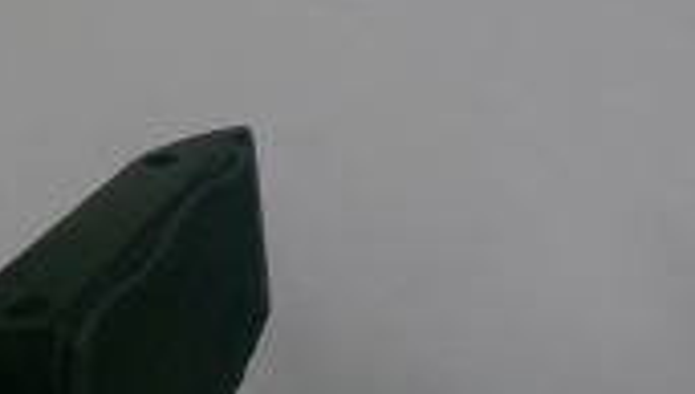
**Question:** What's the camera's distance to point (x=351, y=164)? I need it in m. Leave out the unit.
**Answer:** 0.165

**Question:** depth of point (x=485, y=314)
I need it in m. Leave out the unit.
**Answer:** 0.148

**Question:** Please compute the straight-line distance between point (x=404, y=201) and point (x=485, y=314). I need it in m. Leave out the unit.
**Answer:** 0.026

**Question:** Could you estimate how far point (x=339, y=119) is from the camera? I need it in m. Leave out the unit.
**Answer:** 0.172

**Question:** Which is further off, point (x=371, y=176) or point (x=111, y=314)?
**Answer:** point (x=371, y=176)

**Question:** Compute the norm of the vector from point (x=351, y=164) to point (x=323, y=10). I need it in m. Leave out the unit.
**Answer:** 0.043

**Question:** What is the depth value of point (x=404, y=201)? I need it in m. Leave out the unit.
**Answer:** 0.161

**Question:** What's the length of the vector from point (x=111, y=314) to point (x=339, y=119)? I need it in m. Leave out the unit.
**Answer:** 0.106

